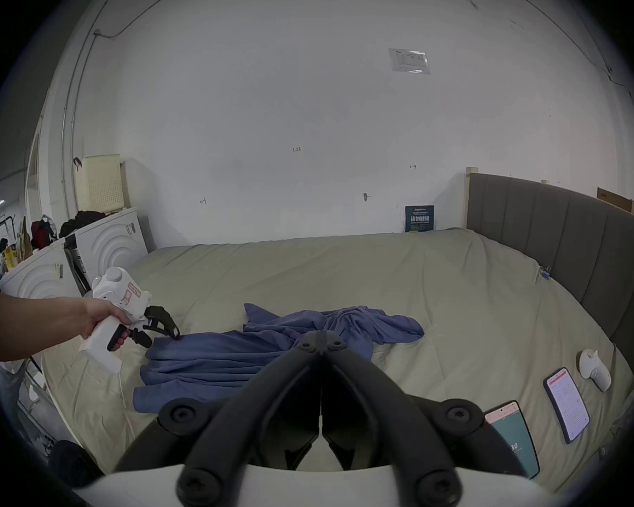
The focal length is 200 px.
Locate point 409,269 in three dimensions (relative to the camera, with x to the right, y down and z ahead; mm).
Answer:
(292, 51, 589)

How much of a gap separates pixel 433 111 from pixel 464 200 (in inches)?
20.78

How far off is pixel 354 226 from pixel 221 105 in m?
1.057

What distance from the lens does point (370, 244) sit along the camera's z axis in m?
0.842

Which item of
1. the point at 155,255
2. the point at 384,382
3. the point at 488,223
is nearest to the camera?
the point at 384,382

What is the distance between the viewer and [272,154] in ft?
3.171

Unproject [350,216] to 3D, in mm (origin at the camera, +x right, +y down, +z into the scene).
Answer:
(182, -200, 1055)

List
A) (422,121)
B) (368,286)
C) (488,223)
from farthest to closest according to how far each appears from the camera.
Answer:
(422,121) → (488,223) → (368,286)

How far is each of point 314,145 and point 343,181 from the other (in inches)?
9.64

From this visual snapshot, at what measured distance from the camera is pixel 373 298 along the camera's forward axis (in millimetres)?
485

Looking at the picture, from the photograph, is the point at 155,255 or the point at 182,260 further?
the point at 155,255

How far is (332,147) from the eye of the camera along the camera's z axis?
3.043 ft

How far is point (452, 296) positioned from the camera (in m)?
0.429

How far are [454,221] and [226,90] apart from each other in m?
1.544

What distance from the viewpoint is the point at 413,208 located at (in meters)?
0.996

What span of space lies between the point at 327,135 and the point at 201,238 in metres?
1.018

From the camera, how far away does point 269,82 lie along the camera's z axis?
80.3 cm

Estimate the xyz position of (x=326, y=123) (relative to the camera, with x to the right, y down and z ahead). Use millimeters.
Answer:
(44, -657, 880)

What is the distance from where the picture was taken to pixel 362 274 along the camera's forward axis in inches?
23.78

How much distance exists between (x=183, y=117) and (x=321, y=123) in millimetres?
905

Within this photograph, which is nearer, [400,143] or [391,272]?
[391,272]

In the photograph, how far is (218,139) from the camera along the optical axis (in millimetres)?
951
